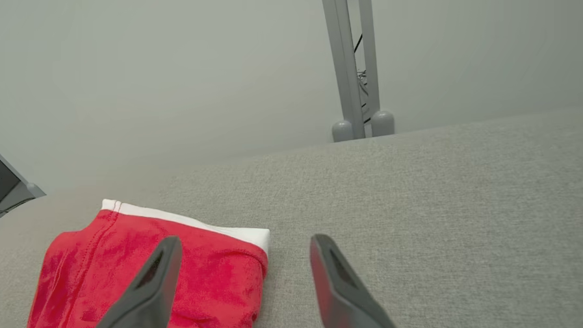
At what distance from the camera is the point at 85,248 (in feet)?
0.727

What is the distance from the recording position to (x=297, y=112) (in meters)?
0.653

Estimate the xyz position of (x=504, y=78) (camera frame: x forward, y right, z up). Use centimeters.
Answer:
(57.9, 34.2, 13.7)

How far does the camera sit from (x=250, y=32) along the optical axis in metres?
0.577

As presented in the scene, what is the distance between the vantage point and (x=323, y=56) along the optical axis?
0.590 meters

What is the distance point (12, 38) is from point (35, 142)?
0.952ft

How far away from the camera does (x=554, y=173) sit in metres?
0.274

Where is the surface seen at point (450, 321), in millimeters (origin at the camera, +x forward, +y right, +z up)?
(189, 90, -90)

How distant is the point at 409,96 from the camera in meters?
0.623

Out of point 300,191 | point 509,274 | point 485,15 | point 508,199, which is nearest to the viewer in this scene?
point 509,274

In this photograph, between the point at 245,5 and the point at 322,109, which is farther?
the point at 322,109

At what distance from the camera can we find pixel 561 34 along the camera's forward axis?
0.528 meters

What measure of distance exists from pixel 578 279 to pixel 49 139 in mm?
1001

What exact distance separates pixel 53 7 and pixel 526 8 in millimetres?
802

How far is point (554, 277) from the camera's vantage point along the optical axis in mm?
200

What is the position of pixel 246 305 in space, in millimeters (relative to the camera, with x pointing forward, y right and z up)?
(198, -28, -92)

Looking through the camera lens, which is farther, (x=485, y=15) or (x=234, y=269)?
(x=485, y=15)

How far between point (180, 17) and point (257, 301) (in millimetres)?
542

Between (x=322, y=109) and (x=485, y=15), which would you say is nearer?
(x=485, y=15)

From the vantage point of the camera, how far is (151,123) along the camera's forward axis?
0.707 m

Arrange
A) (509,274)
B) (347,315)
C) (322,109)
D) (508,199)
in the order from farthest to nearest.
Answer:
(322,109) → (508,199) → (509,274) → (347,315)

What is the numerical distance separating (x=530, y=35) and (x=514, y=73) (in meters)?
0.060
